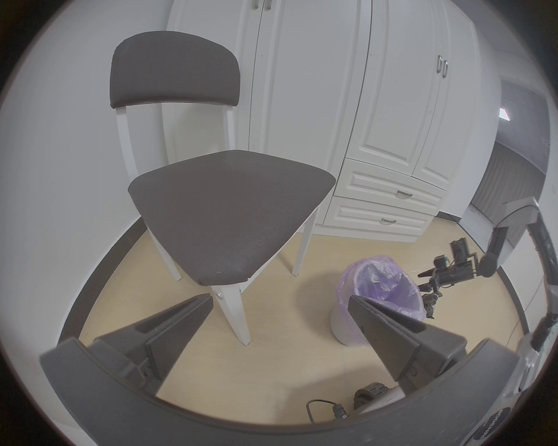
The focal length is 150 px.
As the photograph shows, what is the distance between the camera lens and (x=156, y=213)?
6.67 inches

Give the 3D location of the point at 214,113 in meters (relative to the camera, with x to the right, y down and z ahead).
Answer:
(-0.244, -0.420, 0.469)

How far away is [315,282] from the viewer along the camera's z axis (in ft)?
1.977

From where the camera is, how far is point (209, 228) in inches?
6.03

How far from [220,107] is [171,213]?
517mm

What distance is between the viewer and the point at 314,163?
60.2 cm

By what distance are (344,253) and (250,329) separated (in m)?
0.589

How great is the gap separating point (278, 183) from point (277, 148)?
38.0 centimetres

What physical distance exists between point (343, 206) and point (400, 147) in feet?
1.318

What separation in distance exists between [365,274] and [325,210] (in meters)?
0.401

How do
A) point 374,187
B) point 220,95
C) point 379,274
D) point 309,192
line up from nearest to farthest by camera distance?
point 309,192 < point 220,95 < point 379,274 < point 374,187

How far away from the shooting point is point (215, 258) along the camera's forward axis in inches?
4.91

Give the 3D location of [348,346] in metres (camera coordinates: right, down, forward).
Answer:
(0.241, 0.419, 0.396)

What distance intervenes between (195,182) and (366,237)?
0.948 meters

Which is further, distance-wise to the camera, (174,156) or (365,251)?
(365,251)

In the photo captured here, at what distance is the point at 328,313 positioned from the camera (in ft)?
1.621

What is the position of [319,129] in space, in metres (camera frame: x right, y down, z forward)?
(0.159, -0.363, 0.514)

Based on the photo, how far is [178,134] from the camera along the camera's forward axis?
0.515 m

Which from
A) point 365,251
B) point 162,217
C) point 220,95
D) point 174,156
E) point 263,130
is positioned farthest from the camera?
point 365,251

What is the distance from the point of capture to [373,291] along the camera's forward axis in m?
0.412

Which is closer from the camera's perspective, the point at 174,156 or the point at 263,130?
the point at 263,130

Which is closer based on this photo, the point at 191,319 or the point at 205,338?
the point at 191,319

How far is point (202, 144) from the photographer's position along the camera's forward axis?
21.45 inches
